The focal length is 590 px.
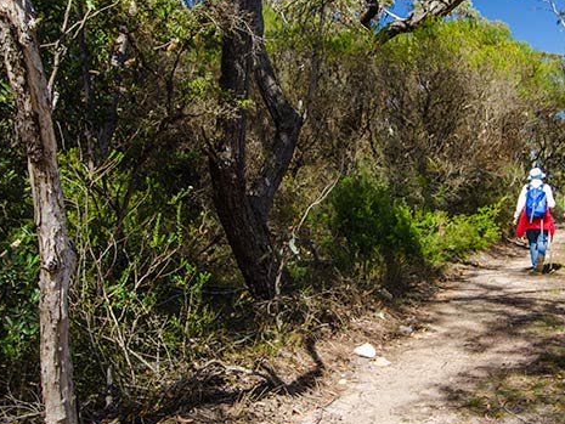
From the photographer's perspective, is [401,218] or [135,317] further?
[401,218]

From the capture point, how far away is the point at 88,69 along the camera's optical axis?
4439 mm

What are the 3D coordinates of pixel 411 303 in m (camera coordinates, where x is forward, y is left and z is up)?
(6.99, -1.56, -1.10)

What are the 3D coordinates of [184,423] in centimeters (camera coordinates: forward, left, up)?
(367, 59, -128)

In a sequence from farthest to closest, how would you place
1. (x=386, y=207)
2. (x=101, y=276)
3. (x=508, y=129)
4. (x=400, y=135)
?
(x=508, y=129) → (x=400, y=135) → (x=386, y=207) → (x=101, y=276)

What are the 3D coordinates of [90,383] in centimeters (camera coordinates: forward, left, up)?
(387, 119, -108)

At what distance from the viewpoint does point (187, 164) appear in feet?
23.3

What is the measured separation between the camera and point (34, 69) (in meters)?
2.80

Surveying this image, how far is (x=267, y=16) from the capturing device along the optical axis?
37.1 ft

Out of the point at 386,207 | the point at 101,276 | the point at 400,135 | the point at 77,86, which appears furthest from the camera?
the point at 400,135

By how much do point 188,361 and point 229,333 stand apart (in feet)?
3.19

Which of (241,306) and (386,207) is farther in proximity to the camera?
(386,207)

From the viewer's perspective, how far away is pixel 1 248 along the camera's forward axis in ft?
12.0

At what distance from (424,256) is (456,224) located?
236 centimetres

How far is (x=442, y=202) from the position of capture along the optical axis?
37.2ft

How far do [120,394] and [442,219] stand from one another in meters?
8.13

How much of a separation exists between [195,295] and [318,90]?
6.57 metres

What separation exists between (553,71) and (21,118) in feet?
57.6

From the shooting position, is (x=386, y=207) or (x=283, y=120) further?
(x=386, y=207)

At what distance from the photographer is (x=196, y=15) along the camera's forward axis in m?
4.74

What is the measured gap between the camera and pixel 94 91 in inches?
186

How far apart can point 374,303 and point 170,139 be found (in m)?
2.80

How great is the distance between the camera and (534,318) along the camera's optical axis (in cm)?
602
